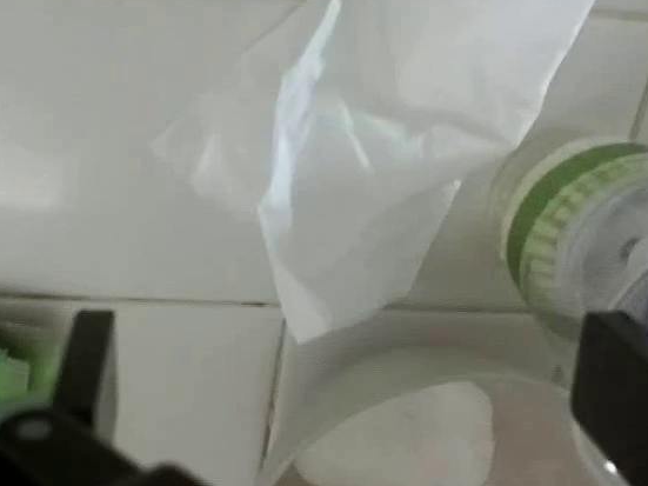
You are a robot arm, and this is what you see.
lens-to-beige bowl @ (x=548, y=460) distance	32.5 cm.
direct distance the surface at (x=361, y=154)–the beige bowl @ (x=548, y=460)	13.6 cm.
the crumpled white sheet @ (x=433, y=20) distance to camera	26.6 cm.
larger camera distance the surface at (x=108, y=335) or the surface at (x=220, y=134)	The surface at (x=220, y=134).
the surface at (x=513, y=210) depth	30.3 cm.
